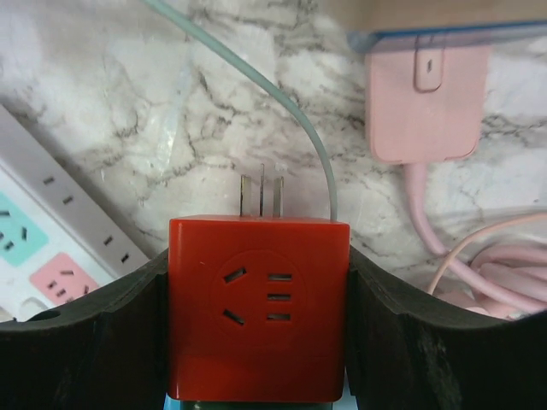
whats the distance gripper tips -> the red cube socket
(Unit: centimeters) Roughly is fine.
approx 5 cm
